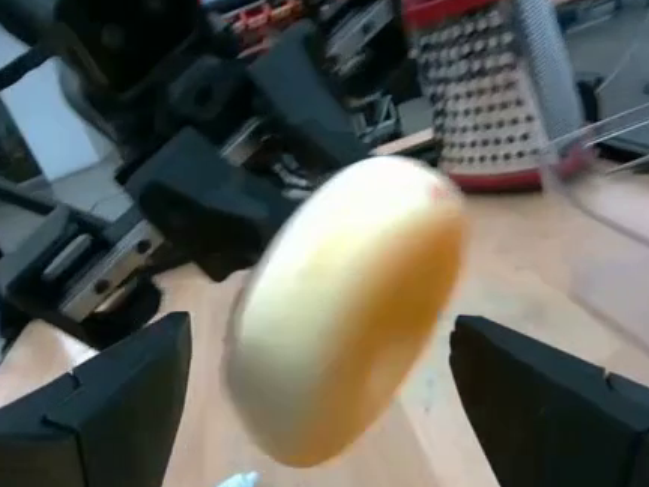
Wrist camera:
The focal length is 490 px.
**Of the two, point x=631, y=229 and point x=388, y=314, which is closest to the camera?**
point x=388, y=314

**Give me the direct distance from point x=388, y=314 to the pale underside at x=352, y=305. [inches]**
roughly 0.4 inches

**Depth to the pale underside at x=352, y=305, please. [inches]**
Roughly 3.7 inches.

